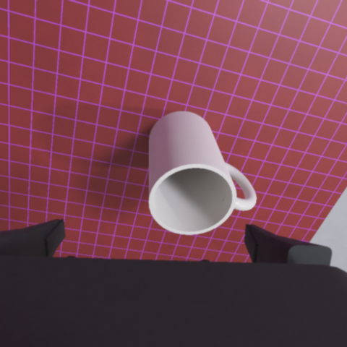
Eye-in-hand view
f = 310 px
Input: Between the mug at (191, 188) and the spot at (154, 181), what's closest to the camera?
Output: The spot at (154, 181).
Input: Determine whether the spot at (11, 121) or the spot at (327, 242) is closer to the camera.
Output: The spot at (11, 121).
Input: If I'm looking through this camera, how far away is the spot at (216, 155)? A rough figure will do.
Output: 24 cm.
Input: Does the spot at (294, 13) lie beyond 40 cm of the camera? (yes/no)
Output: No.
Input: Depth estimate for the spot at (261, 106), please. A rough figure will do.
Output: 31 cm.
